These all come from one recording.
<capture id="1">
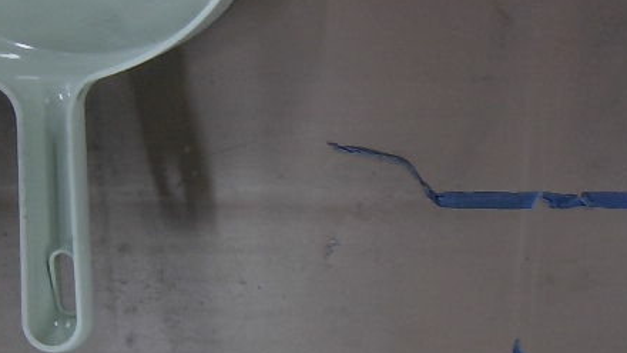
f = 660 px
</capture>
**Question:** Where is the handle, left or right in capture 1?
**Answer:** left

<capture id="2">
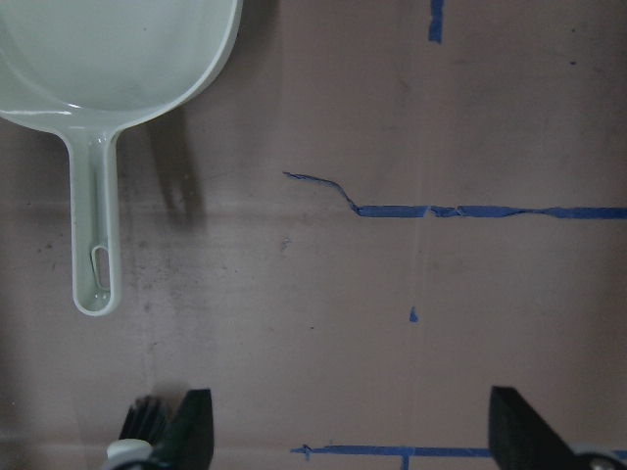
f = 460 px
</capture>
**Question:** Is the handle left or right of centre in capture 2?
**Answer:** left

